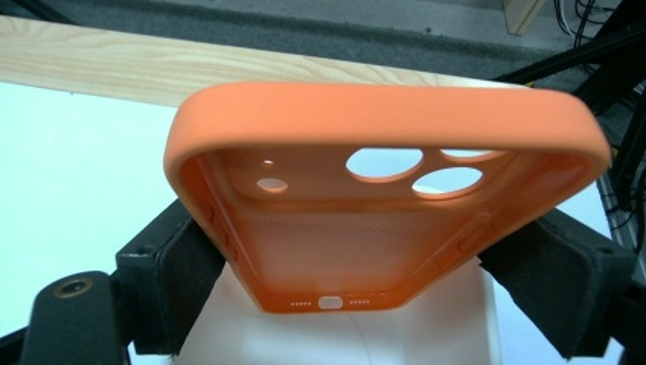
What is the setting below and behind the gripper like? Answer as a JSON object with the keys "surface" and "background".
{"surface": "a white surface with a pale wooden strip along its far edge", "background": "a grey area with dark cables and black supports"}
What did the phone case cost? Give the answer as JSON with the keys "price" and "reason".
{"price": null, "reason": "The photo doesn't show what it cost, so I can't tell."}
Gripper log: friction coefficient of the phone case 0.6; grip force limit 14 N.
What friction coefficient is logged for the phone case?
0.6
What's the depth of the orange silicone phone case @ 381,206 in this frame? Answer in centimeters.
7.7 cm
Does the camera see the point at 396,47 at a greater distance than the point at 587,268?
yes
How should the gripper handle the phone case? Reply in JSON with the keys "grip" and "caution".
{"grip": "hold it gently by its outer side edges", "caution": "avoid squeezing hard, as the case is hollow and may bend"}
